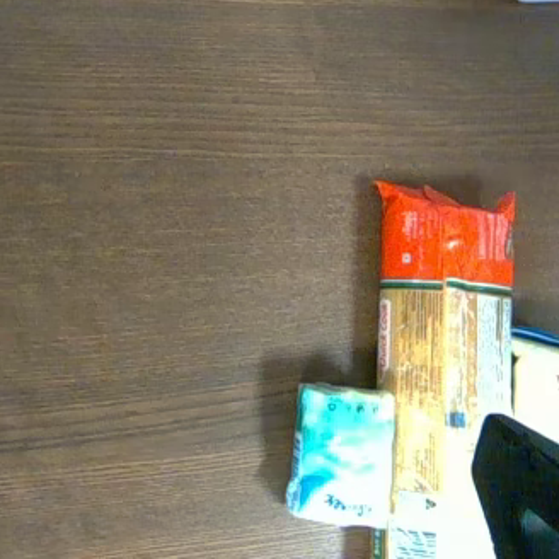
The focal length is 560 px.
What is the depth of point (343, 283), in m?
0.355
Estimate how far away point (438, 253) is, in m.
0.333
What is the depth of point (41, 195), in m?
0.328
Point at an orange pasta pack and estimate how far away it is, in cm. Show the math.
Pixel: (449, 266)
Edges: (379, 370), (510, 371)
Apparent size = sqrt((510 - 379)^2 + (371 - 370)^2) = 131 px
Real size ≈ 7.7 cm
Distance from the camera = focal length * real size / apparent size = 560 * 7.7 / 131 = 32.9 cm
